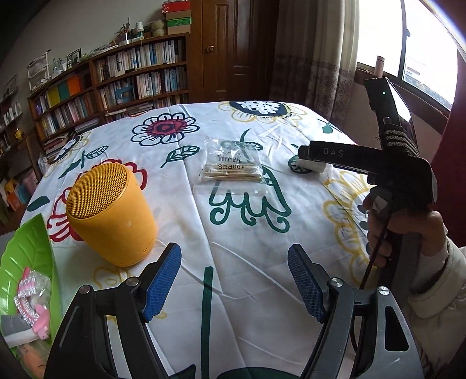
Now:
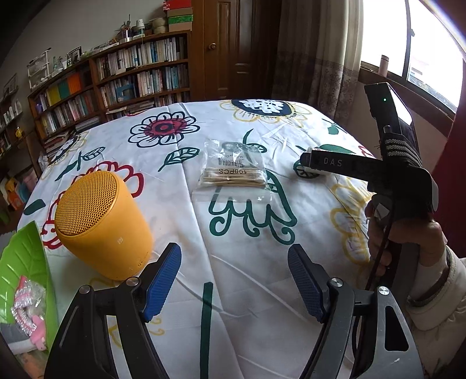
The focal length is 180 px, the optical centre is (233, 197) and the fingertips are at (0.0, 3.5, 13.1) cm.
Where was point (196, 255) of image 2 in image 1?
[197, 241]
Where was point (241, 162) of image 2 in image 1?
[239, 158]
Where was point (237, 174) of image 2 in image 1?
[235, 169]
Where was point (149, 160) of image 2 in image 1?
[152, 157]
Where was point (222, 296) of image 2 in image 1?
[222, 279]
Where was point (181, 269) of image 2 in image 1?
[183, 255]
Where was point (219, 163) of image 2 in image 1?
[218, 160]
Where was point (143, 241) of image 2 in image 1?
[149, 227]
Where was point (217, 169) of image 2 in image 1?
[216, 165]
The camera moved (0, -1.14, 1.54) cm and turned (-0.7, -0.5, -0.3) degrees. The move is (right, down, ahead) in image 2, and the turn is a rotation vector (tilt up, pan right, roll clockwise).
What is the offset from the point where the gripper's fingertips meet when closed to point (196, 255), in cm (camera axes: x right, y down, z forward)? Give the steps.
In image 1: (197, 241)
Lens distortion: small
Corrected for the turn = (197, 241) rotated by (0.7, 0.5, 0.3) degrees = (199, 238)
Parallax in y = 238 − 255 = -17 px
Pixels from centre = 238 − 197 = 41 px
Depth = (focal length × move down − pixels from centre × move ahead) ÷ parallax = (180 × (-1.14) − 41 × 1.54) ÷ (-17) = (-205.2 − 63.14) ÷ (-17) = -268.34 ÷ (-17) = 15.8 cm
Right of the camera ≈ -3.5 cm
Down from the camera ≈ 5.3 cm
Offset = (right, down, depth) − fingertips = (-3.5, 5.3, 15.8) − (0.0, 3.5, 13.1) = (-3.5, 1.8, 2.7) cm
Would closing now pinch that exact spot? no
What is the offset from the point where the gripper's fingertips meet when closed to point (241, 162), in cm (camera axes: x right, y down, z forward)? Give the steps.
In image 1: (239, 158)
Lens distortion: small
Corrected for the turn = (239, 158) rotated by (0.7, 0.5, 0.3) degrees = (241, 156)
Parallax in y = 156 − 162 = -6 px, too small to triangulate
Depth by eye ≈ 24.3 cm
Right of the camera = (x − centre x) × depth ÷ focal length = (241 − 233) × 24.3 ÷ 180 = 1.1 cm
Down from the camera = (y − centre y) × depth ÷ focal length = (162 − 197) × 24.3 ÷ 180 = -4.7 cm
Offset = (right, down, depth) − fingertips = (1.1, -4.7, 24.3) − (0.0, 3.5, 13.1) = (1.1, -8.2, 11.2) cm
Would closing now pinch that exact spot? no
